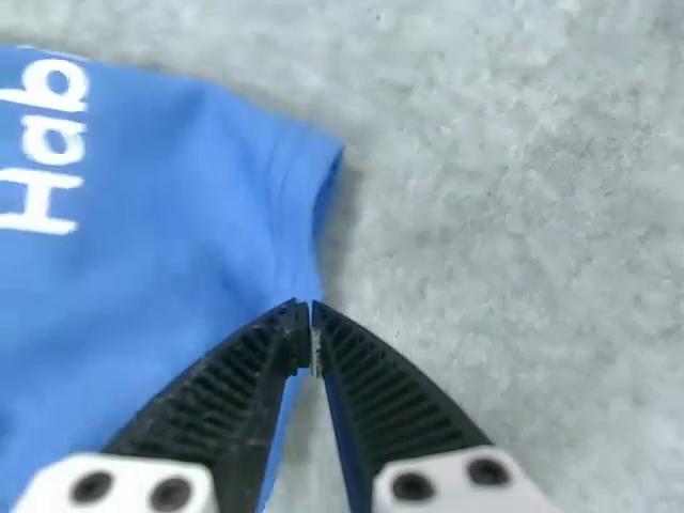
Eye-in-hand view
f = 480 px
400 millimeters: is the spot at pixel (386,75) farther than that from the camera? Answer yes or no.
No
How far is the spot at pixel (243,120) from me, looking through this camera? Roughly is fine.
I'd estimate 149 millimeters.
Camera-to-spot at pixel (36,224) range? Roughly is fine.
It's roughly 146 millimeters from the lens.
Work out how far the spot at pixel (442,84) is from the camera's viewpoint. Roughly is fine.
I'd estimate 161 millimeters.
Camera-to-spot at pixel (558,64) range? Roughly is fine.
Maybe 163 millimeters.
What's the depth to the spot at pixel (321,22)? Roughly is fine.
About 152 millimeters.
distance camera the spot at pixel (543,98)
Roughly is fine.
165 millimeters.
